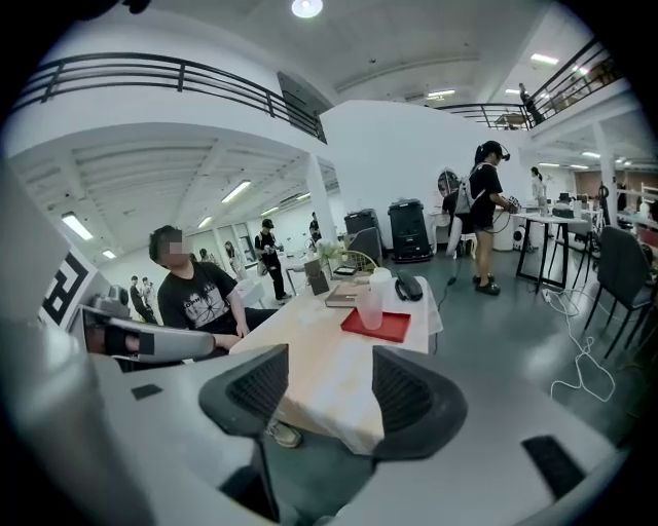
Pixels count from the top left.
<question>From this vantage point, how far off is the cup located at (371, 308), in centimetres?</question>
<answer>40.8 centimetres</answer>
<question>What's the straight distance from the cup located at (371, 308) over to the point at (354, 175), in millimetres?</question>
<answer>3407 millimetres</answer>
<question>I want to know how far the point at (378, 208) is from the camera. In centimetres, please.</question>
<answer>304.0 centimetres</answer>
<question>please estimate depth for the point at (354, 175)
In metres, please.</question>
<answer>3.049 metres</answer>
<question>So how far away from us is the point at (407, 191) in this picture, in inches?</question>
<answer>107.1 inches</answer>
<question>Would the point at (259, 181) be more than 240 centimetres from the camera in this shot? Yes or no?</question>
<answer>Yes</answer>
